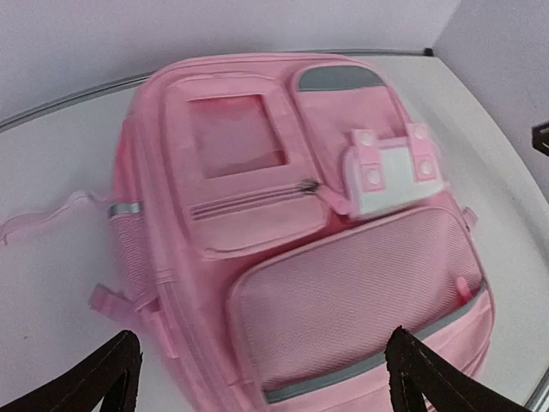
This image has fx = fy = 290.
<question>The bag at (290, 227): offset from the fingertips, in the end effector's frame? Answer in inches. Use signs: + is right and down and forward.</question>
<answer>[+0.6, +0.8, +4.7]</answer>
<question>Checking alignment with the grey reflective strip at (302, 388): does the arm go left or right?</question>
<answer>right</answer>
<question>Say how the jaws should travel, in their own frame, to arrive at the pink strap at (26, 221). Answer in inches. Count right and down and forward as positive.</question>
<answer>[-11.5, +2.0, +6.7]</answer>
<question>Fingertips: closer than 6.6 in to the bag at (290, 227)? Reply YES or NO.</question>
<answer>YES</answer>
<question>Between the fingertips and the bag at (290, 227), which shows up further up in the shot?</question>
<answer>the bag at (290, 227)</answer>
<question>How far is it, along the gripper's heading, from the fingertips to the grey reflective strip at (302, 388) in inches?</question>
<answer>1.2</answer>
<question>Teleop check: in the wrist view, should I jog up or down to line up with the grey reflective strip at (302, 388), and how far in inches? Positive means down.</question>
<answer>+3.5</answer>
